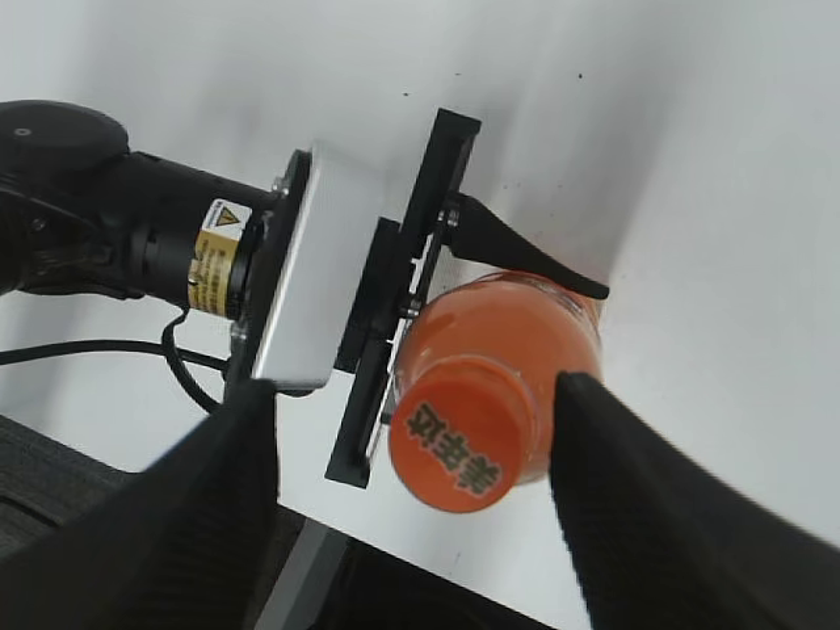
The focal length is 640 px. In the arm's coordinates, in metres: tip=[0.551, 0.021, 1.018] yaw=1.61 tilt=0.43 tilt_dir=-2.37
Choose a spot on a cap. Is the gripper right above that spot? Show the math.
Cap: at (462, 432)
Going straight down, the gripper lands at: (443, 397)
Offset right in the image ≈ 0.005 m
Offset up in the image ≈ -0.008 m
Image right, in the arm's axes = (cos(yaw), sin(yaw)) = (cos(1.61), sin(1.61)) = (-0.039, 0.999)
Image up, in the arm's axes = (-sin(yaw), cos(yaw)) = (-0.999, -0.039)
Move = offset right × image right + offset up × image up = 0.005 × (-0.039, 0.999) + (-0.008) × (-0.999, -0.039) = (0.008, 0.005) m
Goal = tip + move = (0.551, 0.021) + (0.008, 0.005) = (0.559, 0.026) m
Length of the move = √(0.008² + 0.005²) = 0.009 m
Lined up (within 0.02 m)? 0.009 < 0.02, so yes
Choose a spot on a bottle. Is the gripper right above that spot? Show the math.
Bottle: at (486, 351)
Going straight down, the gripper lands at: (443, 397)
Offset right in the image ≈ 0.006 m
Offset up in the image ≈ 0.006 m
Image right, in the arm's axes = (cos(yaw), sin(yaw)) = (cos(1.61), sin(1.61)) = (-0.039, 0.999)
Image up, in the arm's axes = (-sin(yaw), cos(yaw)) = (-0.999, -0.039)
Move = offset right × image right + offset up × image up = 0.006 × (-0.039, 0.999) + 0.006 × (-0.999, -0.039) = (-0.006, 0.006) m
Goal = tip + move = (0.551, 0.021) + (-0.006, 0.006) = (0.545, 0.027) m
Length of the move = √((-0.006)² + 0.006²) = 0.008 m
Lined up (within 0.02 m)? 0.008 < 0.02, so yes
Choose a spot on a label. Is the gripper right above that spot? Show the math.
Label: at (226, 219)
Going straight down, the gripper lands at: (443, 397)
Offset right in the image ≈ -0.110 m
Offset up in the image ≈ 0.038 m
Image right, in the arm's axes = (cos(yaw), sin(yaw)) = (cos(1.61), sin(1.61)) = (-0.039, 0.999)
Image up, in the arm's axes = (-sin(yaw), cos(yaw)) = (-0.999, -0.039)
Move = offset right × image right + offset up × image up = -0.110 × (-0.039, 0.999) + 0.038 × (-0.999, -0.039) = (-0.034, -0.111) m
Goal = tip + move = (0.551, 0.021) + (-0.034, -0.111) = (0.517, -0.090) m
Length of the move = √((-0.034)² + (-0.111)²) = 0.116 m
Lined up (within 0.02 m)? 0.116 ≥ 0.02, so no
